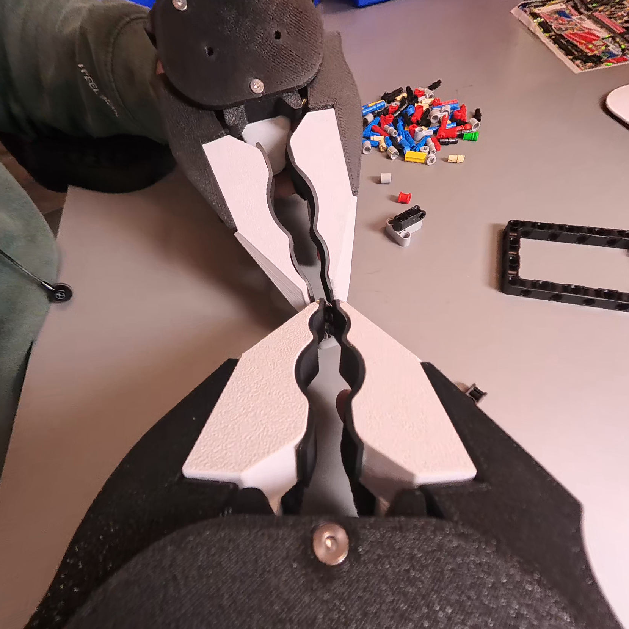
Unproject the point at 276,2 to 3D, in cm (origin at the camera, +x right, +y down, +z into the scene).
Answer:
(-1.5, -13.5, 14.2)

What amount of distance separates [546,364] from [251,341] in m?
0.17

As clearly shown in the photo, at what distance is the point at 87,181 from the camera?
1.005 feet

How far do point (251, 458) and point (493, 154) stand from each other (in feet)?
0.95

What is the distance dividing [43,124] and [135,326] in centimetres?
24.2

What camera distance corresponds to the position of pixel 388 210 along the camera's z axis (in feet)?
0.77

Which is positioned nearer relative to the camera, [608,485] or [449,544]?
[449,544]

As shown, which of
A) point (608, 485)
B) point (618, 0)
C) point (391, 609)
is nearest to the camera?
point (391, 609)

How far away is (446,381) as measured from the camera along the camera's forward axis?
0.08m

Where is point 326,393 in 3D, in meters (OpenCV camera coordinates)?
(0.008, 0.044, 0.167)

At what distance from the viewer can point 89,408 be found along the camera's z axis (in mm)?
188

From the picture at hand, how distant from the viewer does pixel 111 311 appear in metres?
0.23

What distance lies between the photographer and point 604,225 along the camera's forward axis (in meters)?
0.19

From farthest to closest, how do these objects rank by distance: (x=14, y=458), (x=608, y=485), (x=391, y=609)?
(x=14, y=458), (x=608, y=485), (x=391, y=609)

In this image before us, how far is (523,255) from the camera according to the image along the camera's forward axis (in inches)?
7.52

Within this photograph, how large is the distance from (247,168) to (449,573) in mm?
160

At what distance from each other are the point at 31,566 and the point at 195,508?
6.50 inches

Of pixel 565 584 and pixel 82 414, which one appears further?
pixel 82 414

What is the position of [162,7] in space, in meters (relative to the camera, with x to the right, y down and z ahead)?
(-0.062, -0.127, 0.139)

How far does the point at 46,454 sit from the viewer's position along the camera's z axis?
0.579 ft

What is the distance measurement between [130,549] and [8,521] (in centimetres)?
17.7

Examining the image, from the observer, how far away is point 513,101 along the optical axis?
280 millimetres
